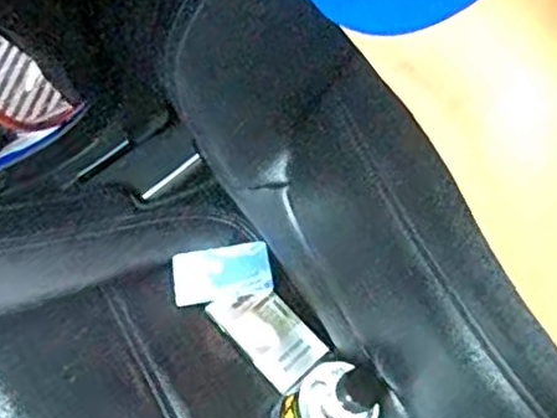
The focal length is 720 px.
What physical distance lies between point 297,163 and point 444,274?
6.23 inches

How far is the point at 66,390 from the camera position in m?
0.617

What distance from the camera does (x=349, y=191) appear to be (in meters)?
0.534

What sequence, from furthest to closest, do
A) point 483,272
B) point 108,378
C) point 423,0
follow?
point 108,378 > point 483,272 > point 423,0

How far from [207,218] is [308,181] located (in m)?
0.142

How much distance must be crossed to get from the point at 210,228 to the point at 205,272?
42mm

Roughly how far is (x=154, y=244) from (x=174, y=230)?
22 mm

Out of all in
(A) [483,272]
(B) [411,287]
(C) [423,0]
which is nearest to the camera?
(C) [423,0]

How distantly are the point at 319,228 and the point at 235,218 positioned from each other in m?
0.122

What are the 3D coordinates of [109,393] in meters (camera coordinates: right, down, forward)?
(-0.141, 0.155, 0.620)

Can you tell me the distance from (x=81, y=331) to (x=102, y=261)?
6.7 cm

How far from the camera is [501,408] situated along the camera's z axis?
47.2 cm

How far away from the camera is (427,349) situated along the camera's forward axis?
51.5 centimetres

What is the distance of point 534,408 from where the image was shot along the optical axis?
45.1 centimetres

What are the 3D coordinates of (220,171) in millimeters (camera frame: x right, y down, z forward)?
(-51, -32, 635)

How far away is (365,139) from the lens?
0.500 metres

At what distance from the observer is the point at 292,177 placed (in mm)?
584

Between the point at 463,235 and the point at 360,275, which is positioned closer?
the point at 463,235

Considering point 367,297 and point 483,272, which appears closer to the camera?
point 483,272

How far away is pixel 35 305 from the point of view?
0.646m

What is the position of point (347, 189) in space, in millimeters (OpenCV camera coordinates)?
(52, -15, 535)

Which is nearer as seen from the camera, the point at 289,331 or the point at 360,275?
the point at 360,275

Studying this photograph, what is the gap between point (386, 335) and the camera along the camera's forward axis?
0.545 meters
